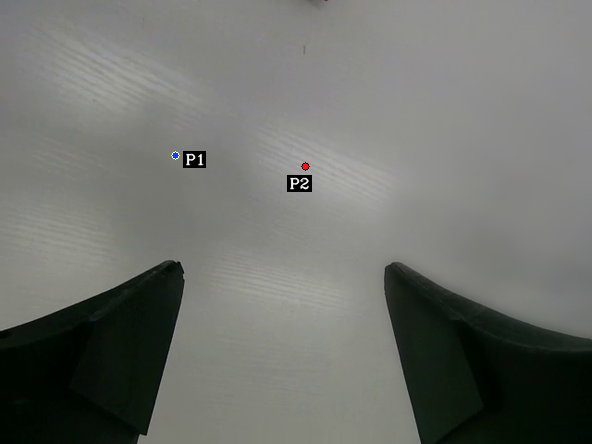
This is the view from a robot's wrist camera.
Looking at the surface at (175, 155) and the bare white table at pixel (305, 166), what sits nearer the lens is the surface at (175, 155).
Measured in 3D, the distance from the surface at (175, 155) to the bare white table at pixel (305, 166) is 4.2 inches.
